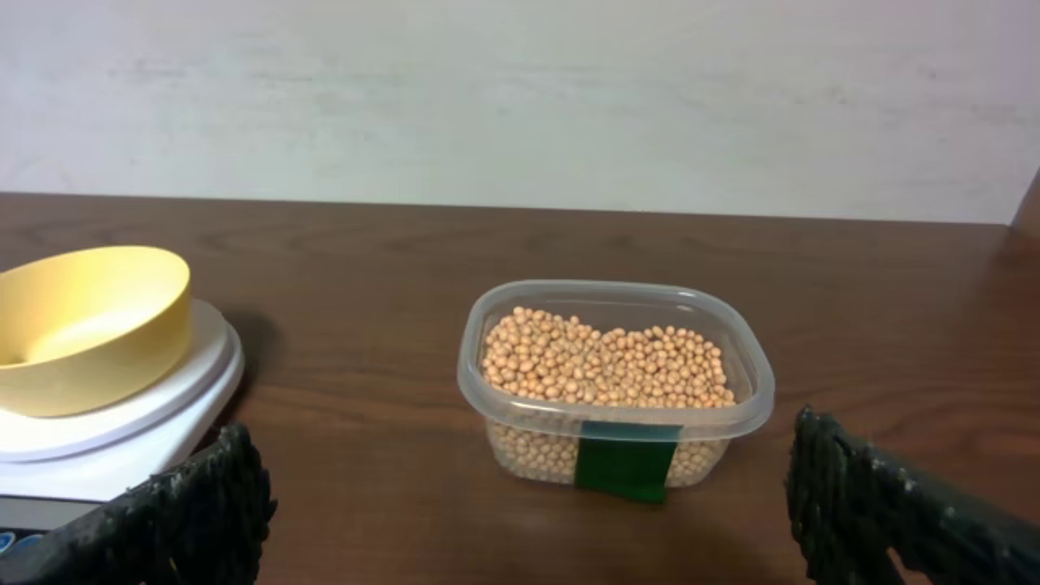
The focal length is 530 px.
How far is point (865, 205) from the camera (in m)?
0.612
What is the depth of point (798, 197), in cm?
61.0
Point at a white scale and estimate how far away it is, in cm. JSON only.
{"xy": [77, 457], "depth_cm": 27.6}
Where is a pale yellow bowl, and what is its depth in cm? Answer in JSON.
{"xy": [95, 303], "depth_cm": 33.3}
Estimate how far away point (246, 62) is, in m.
0.545
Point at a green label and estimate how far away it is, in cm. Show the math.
Position in the image: (623, 465)
Edge pixels: (579, 453), (668, 464)
Size in the image = √((668 - 579)² + (464 - 453)²) = 90 px
Real size ≈ 4.6 cm
Depth = focal length · real size / size in the image = 530 · 4.6 / 90 = 27.1 cm
